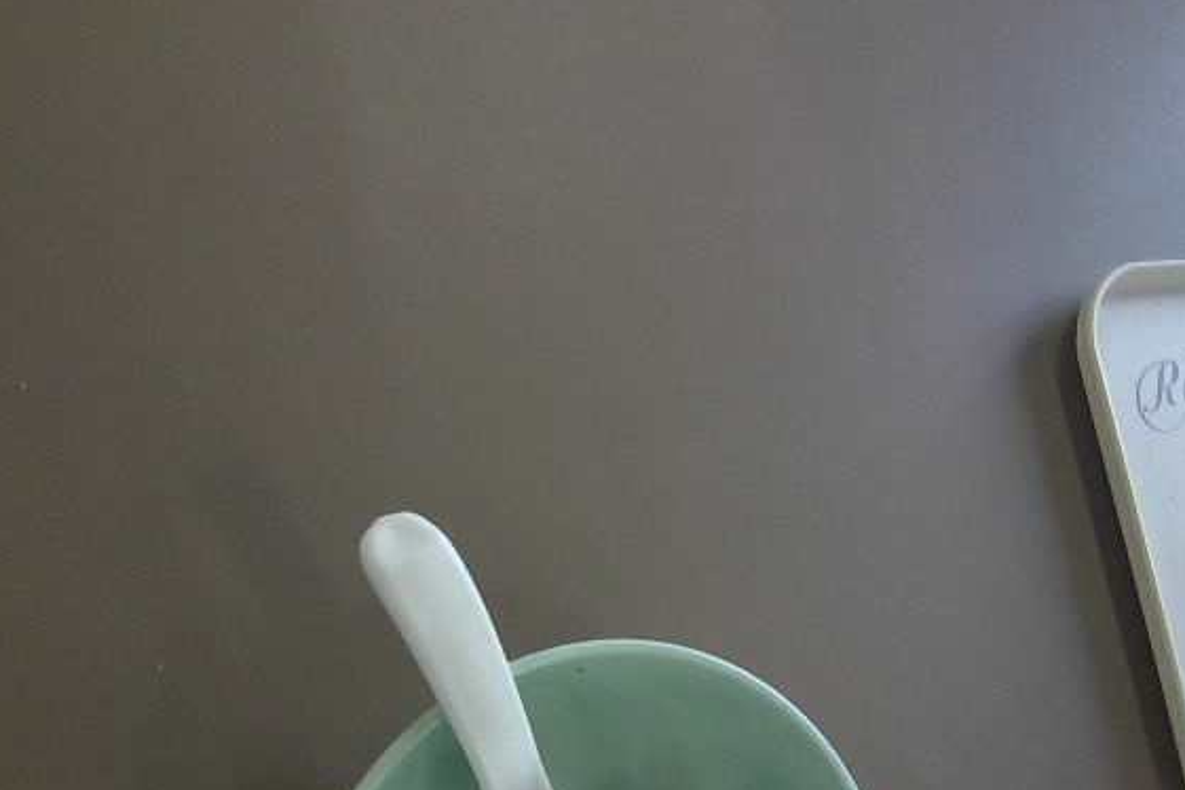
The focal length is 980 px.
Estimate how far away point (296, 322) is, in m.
0.26
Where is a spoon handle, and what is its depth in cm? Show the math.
Location: (412, 565)
Endpoints: (427, 678), (499, 642)
Size in the image = sqrt((499 - 427)^2 + (678 - 642)^2) = 80 px
Physical size: about 1.7 cm
Depth = focal length * physical size / size in the image = 980 * 1.7 / 80 = 20.8 cm
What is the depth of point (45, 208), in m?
0.24
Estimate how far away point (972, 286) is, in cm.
35.0
